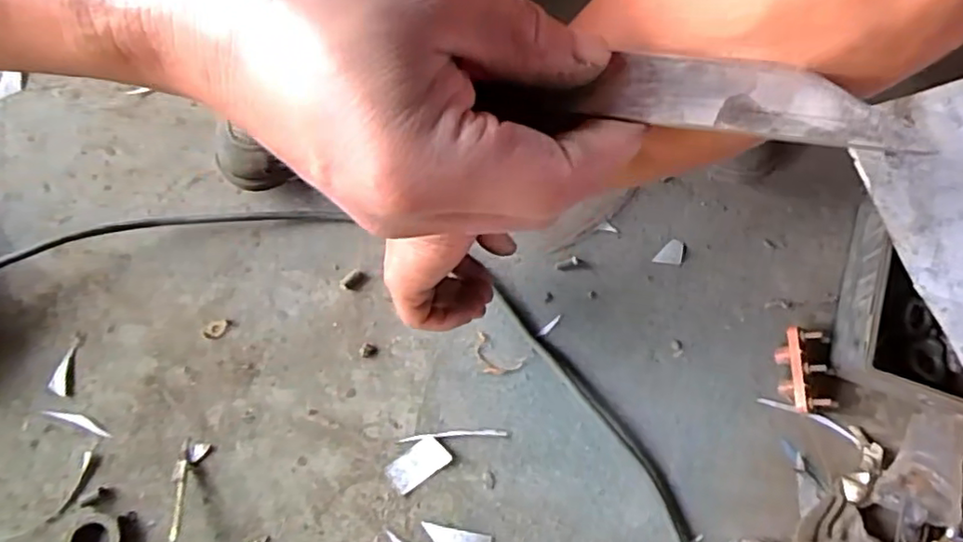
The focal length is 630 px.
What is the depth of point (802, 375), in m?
0.478
